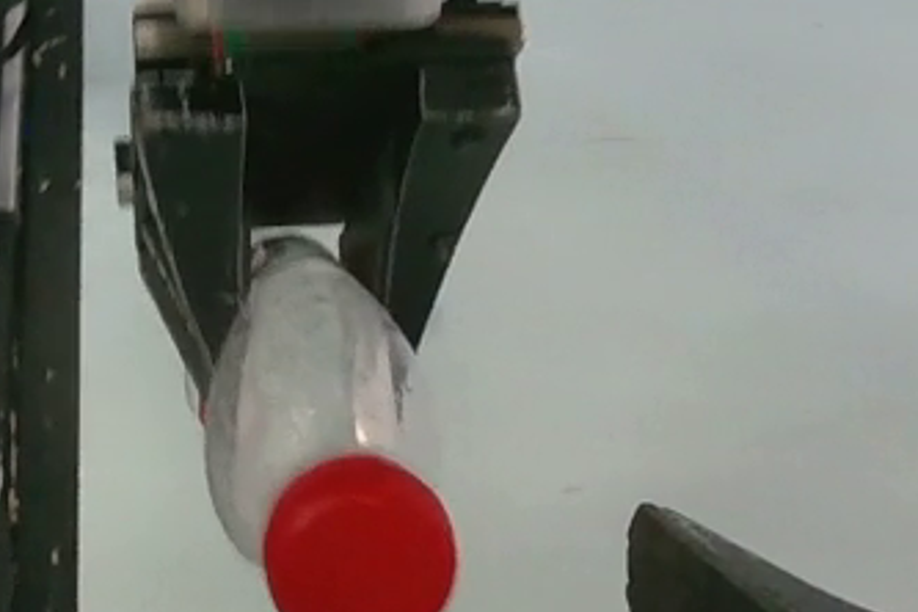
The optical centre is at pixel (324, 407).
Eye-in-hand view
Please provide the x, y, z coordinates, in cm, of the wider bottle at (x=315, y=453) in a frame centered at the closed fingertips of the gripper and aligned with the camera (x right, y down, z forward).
(0.0, -0.8, 4.5)
